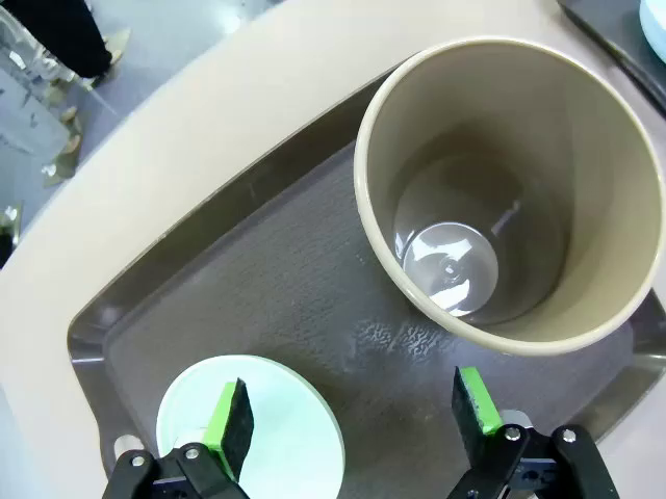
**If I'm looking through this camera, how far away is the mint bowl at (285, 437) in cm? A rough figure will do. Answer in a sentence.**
The depth is 20 cm.

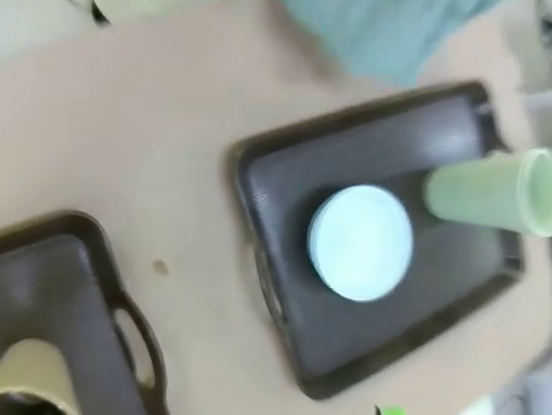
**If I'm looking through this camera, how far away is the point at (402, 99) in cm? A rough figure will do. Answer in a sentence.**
The depth is 55 cm.

